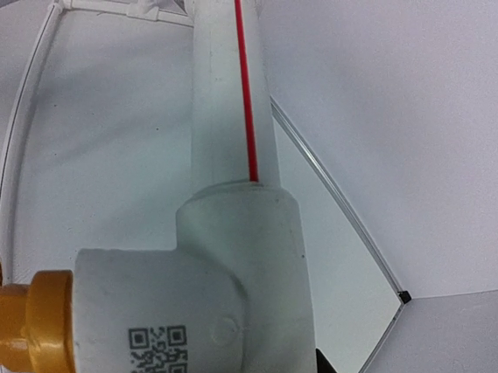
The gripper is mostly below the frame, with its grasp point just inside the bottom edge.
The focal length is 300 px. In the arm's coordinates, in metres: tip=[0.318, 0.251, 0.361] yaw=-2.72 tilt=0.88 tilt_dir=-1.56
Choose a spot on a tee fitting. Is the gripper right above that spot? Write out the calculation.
Tee fitting: at (207, 298)
Going straight down, the gripper lands at: (137, 317)
Error right in the picture ~ -0.028 m (as if seen from straight overhead; perspective puts the point's pixel right of the landing spot)
Error up in the picture ~ 0.020 m
Picture right, in the arm's axes = (cos(yaw), sin(yaw)) = (cos(-2.72), sin(-2.72)) = (-0.912, -0.409)
Picture up, in the arm's axes = (-sin(yaw), cos(yaw)) = (0.409, -0.912)
Move = error right * picture right + error up * picture up = -0.028 * (-0.912, -0.409) + 0.020 * (0.409, -0.912) = (0.034, -0.007) m
Target = tip + move = (0.318, 0.251) + (0.034, -0.007) = (0.352, 0.244) m
Length of the move = sqrt(0.034**2 + (-0.007)**2) = 0.035 m
Lined up (within 0.02 m)? 0.035 >= 0.02, so no
